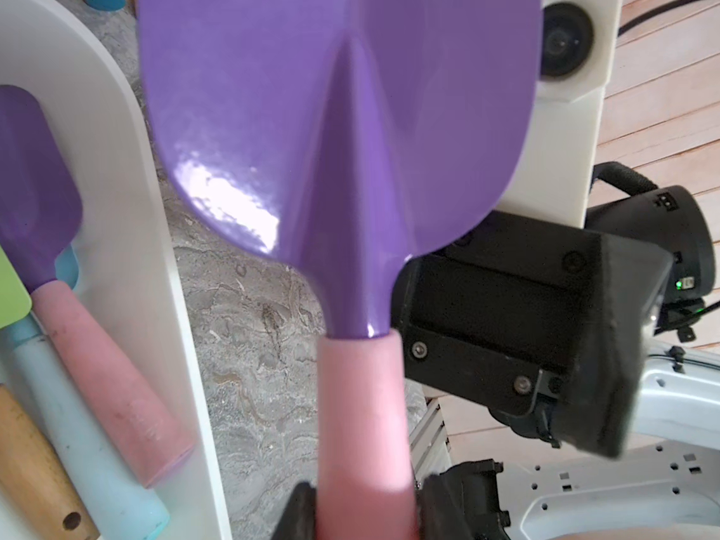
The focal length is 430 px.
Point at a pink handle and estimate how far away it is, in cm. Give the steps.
Pixel: (144, 430)
Endpoints: (42, 285), (173, 470)
Size in pixels = sqrt((173 - 42)**2 + (470 - 285)**2) = 227 px
Physical size ~ 10.0 cm
Distance = focal length * physical size / size in pixels = 430 * 10.0 / 227 = 18.9 cm
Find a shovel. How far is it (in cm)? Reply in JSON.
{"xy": [339, 20], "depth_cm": 7.4}
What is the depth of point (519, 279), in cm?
14.9
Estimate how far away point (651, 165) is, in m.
0.66
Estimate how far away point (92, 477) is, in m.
0.19
